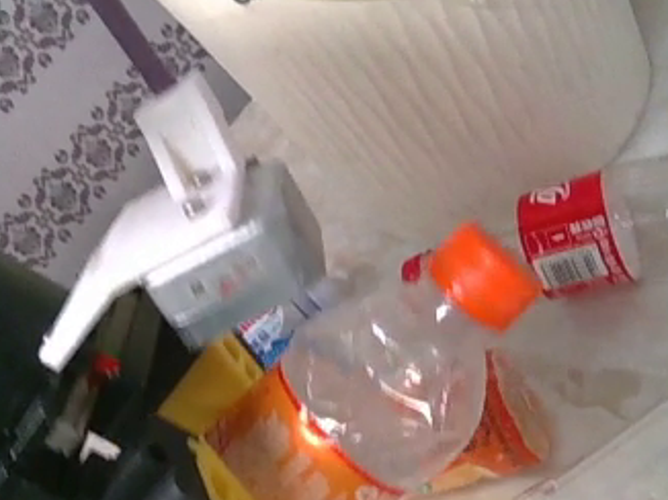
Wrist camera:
Give me the depth of the spot at (255, 148). (in metres) Leave out the unit.
0.795

Check whether the distance from the camera to the spot at (654, 7) is below 0.4 meters. (Y/N)
N.

The spot at (585, 353) from the spot at (345, 214), distance? (in metres) Leave out the unit.
0.248

Which of the spot at (345, 214) or the spot at (451, 113) is the shorter distance from the camera?
spot at (451, 113)

How far does the camera sit from the spot at (56, 230)? (in metres) Leave out the unit.
0.819

Depth to the spot at (289, 421), please. (in metres) Leave out the unit.
0.224

